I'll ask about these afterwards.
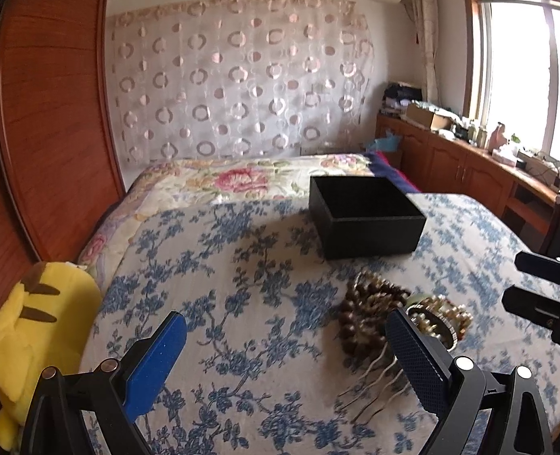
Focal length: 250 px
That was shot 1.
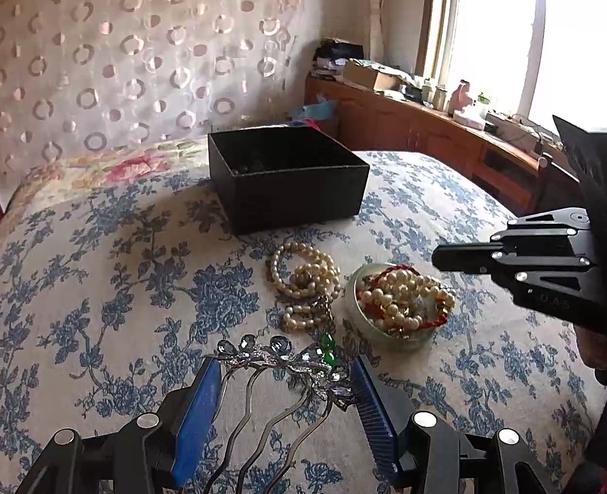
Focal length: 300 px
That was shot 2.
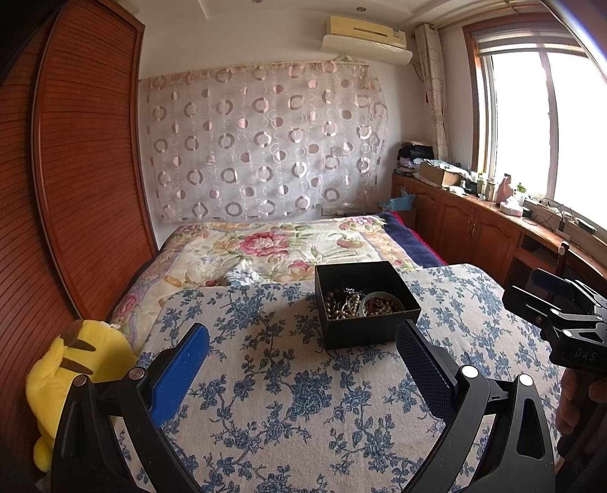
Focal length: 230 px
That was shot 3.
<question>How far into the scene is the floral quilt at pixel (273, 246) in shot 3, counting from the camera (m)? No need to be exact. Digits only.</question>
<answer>1.23</answer>
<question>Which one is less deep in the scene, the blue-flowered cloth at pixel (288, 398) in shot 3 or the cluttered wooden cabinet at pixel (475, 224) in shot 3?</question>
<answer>blue-flowered cloth</answer>
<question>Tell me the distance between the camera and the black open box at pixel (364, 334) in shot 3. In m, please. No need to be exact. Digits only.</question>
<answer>0.28</answer>
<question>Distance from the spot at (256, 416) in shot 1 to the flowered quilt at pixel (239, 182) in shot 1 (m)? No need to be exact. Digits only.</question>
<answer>1.14</answer>
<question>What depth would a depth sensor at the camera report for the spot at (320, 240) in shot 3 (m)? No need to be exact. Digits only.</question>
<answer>1.28</answer>
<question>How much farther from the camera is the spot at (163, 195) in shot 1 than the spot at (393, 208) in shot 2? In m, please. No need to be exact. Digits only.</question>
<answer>0.71</answer>
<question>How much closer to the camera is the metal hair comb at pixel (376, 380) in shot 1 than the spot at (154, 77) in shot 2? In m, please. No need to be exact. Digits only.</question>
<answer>1.42</answer>
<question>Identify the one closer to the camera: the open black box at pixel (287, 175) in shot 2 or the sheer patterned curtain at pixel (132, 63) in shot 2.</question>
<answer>open black box</answer>
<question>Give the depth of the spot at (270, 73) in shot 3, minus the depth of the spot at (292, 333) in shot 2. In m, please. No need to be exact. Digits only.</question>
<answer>1.39</answer>
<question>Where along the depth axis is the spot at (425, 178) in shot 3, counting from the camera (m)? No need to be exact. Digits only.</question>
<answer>1.73</answer>
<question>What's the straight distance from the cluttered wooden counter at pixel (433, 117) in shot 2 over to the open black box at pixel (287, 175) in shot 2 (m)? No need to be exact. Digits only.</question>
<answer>1.45</answer>
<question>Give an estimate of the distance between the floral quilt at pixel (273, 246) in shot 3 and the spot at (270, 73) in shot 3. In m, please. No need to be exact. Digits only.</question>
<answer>1.62</answer>
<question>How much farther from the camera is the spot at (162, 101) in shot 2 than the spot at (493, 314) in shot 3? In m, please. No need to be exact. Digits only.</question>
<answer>1.40</answer>
